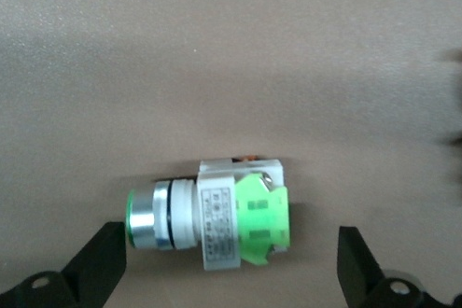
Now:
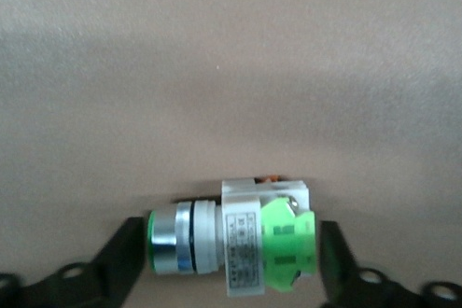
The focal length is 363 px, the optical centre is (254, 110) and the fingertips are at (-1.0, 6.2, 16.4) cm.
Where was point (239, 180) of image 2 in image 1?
[217, 160]
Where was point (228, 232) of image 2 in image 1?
[203, 207]
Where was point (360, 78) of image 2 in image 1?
[334, 60]
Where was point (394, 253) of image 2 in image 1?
[369, 230]
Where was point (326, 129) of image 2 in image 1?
[302, 109]
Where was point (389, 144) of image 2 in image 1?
[363, 124]
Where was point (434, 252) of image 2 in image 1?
[409, 229]
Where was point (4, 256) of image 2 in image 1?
out of view
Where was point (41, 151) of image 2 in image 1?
[28, 142]
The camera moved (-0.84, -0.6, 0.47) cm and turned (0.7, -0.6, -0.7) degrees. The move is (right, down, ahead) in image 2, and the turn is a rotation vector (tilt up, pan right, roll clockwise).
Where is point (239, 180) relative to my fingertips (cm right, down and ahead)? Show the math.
Match in image 1: (217, 160)
Lens distortion: small
With the camera's turn undone = (217, 160) rotated by (-0.7, 0.6, 0.7) degrees = (220, 164)
Disparity in x = 220 - 239 = -19 px
Pixels from centre = 220 - 254 = -34 px
Depth = (focal length * move right - pixels from centre * move ahead) / disparity = (363 * (-0.84) - (-34) * 0.47) / (-19) = (-304.92 - (-15.98)) / (-19) = -288.94 / (-19) = 15.2 cm
Right of the camera = (x - centre x) * depth / focal length = (239 - 254) * 15.2 / 363 = -0.6 cm
Down from the camera = (y - centre y) * depth / focal length = (180 - 110) * 15.2 / 363 = 2.9 cm
Offset = (right, down, depth) - fingertips = (-0.6, 2.9, 15.2) - (-1.0, 6.2, 16.4) = (0.4, -3.3, -1.2) cm
Would the fingertips close on that exact spot? no
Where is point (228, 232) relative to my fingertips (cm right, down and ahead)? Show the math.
Match in image 1: (203, 207)
Lens distortion: small
With the camera's turn undone = (203, 207) rotated by (-0.7, 0.6, 0.7) degrees = (205, 211)
Disparity in x = 205 - 228 = -23 px
Pixels from centre = 205 - 254 = -49 px
Depth = (focal length * move right - pixels from centre * move ahead) / disparity = (363 * (-0.84) - (-49) * 0.47) / (-23) = (-304.92 - (-23.03)) / (-23) = -281.89 / (-23) = 12.3 cm
Right of the camera = (x - centre x) * depth / focal length = (228 - 254) * 12.3 / 363 = -0.9 cm
Down from the camera = (y - centre y) * depth / focal length = (232 - 110) * 12.3 / 363 = 4.1 cm
Offset = (right, down, depth) - fingertips = (-0.9, 4.1, 12.3) - (-1.0, 6.2, 16.4) = (0.1, -2.1, -4.1) cm
Would the fingertips close on that exact spot? no
